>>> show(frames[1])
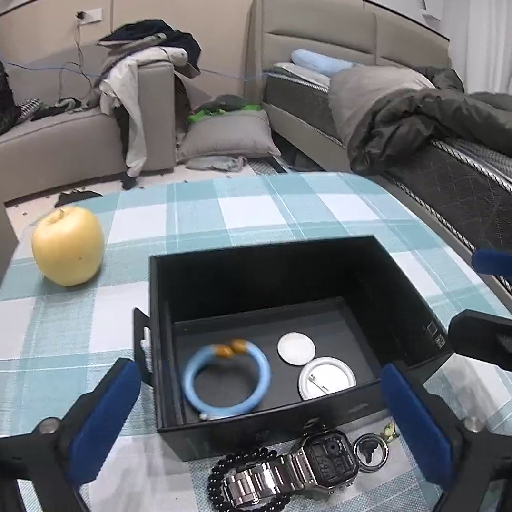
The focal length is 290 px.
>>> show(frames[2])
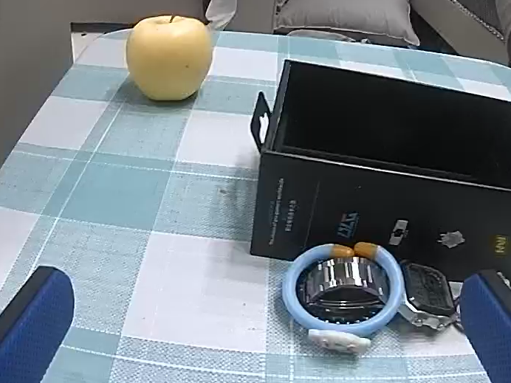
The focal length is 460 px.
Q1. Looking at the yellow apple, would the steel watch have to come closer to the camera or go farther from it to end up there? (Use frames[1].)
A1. farther

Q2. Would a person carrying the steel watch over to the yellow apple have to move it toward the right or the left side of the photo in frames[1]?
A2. left

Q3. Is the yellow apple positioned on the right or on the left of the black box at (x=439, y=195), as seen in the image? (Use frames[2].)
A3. left

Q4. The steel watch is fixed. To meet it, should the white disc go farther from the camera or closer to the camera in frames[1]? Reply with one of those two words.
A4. closer

